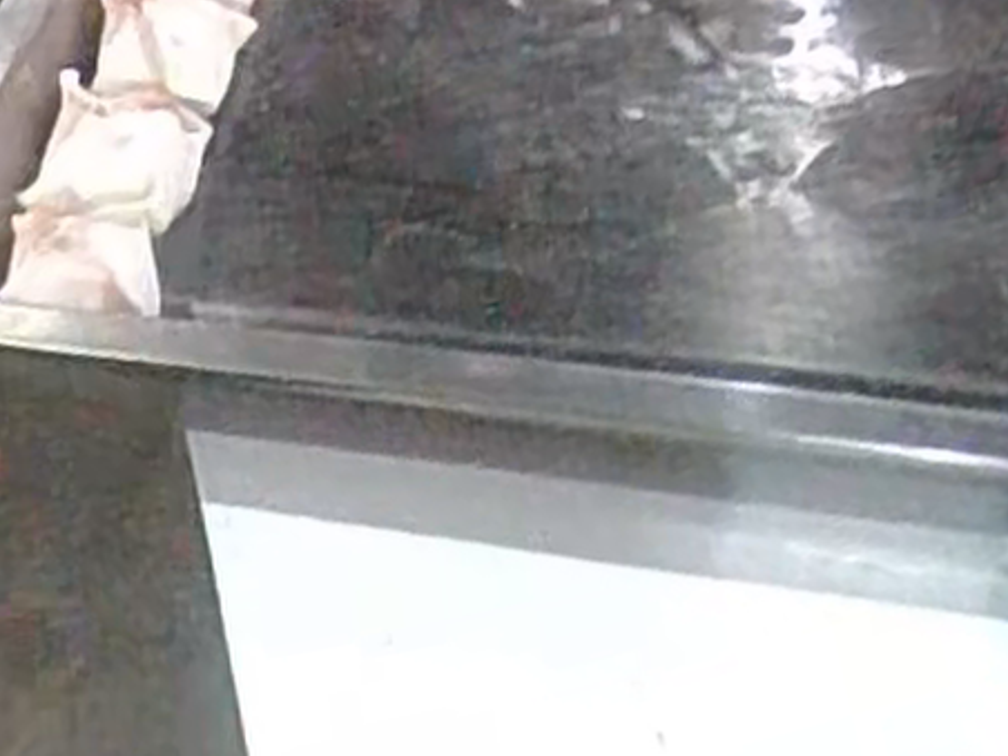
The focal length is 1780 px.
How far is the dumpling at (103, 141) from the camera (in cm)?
49.8
